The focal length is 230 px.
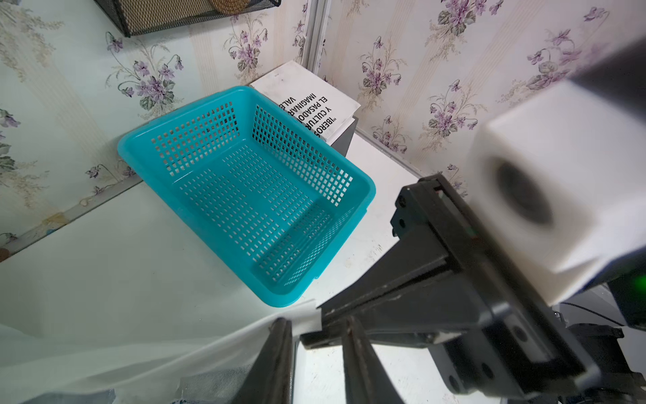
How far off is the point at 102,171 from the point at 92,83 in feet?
0.468

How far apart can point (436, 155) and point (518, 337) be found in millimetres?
619

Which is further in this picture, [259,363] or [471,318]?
[471,318]

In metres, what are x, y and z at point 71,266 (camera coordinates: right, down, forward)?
(-0.363, 0.092, 0.331)

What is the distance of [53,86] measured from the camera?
299 mm

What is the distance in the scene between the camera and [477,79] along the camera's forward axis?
1.618 ft

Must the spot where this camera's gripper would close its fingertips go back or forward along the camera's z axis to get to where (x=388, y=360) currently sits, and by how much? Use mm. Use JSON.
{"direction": "forward", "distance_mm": 263}

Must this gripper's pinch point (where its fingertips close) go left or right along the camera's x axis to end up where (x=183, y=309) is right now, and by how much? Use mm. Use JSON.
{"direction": "left", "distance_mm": 199}

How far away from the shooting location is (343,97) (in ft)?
1.826

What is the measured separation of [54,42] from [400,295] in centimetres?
46.4

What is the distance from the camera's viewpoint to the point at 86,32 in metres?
0.298

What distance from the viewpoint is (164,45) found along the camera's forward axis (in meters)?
0.379

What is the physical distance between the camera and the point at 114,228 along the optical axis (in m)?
0.370

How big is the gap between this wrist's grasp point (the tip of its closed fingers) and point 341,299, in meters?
0.022

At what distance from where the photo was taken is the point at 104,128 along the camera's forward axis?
371 mm

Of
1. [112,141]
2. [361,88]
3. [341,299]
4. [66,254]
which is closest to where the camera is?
[341,299]

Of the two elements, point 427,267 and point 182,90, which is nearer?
point 427,267

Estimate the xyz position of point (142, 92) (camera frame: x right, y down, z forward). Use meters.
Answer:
(-0.303, -0.172, 0.389)

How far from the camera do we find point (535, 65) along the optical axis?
431 millimetres

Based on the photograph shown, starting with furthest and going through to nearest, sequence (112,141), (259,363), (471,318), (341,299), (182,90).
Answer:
(182,90)
(112,141)
(341,299)
(471,318)
(259,363)

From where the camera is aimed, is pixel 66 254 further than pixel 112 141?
No

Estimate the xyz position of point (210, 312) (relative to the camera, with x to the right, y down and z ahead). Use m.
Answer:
(-0.162, 0.159, 0.339)

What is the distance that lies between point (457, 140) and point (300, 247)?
48.2 cm

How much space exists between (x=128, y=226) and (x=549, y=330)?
0.500m

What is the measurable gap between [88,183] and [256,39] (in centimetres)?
42.7

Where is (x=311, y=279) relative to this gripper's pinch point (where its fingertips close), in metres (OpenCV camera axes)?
(-0.010, 0.047, 0.198)

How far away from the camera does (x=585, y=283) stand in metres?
0.074
